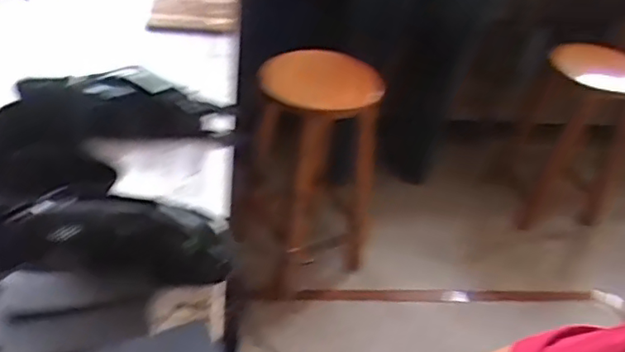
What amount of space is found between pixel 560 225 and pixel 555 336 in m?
1.785

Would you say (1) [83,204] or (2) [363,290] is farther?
(2) [363,290]

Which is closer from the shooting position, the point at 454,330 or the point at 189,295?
the point at 189,295

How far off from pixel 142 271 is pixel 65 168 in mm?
229

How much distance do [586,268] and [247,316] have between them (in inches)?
46.26

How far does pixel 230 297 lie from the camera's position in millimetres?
1636

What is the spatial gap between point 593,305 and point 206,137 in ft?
4.498

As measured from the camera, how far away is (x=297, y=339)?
170.1 centimetres

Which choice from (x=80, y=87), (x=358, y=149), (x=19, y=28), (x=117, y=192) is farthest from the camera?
(x=358, y=149)

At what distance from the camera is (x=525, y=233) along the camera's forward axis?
2049 mm

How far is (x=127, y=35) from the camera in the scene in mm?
1323

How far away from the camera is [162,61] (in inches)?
50.92

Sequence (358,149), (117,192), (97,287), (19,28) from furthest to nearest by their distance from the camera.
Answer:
(358,149) > (19,28) > (117,192) > (97,287)

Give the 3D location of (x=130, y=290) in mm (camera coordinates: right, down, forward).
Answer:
(-211, 133, 689)

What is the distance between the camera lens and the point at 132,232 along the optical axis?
682 millimetres

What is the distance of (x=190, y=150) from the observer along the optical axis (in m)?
0.926

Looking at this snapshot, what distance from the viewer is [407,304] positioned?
1734 mm

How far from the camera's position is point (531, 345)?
17.27 inches

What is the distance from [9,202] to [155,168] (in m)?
0.210

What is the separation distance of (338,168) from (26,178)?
1051mm

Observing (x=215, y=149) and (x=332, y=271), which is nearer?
(x=215, y=149)

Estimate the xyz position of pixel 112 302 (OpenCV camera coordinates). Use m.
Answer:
(-0.227, 0.143, 0.675)

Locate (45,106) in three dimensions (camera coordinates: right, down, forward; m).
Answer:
(-0.391, -0.102, 0.869)
